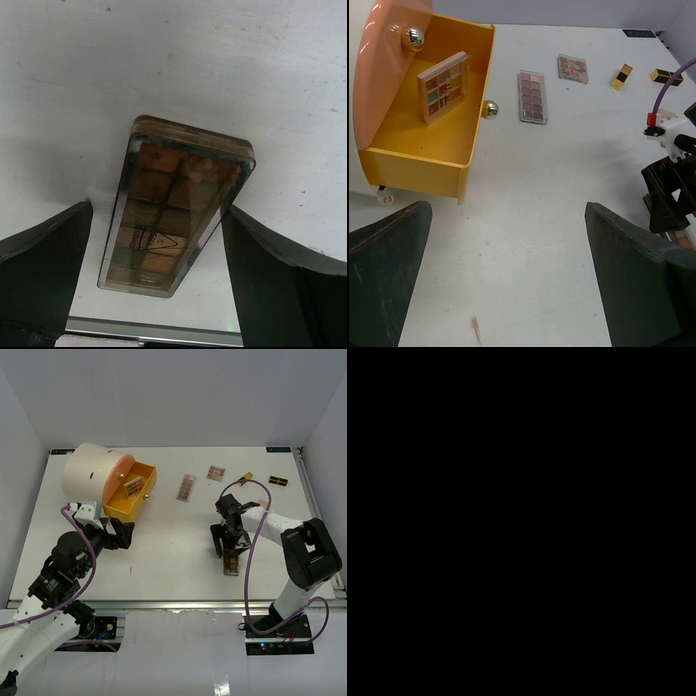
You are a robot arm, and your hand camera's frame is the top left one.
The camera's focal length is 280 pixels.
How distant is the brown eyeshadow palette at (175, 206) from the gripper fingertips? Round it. ~2 cm
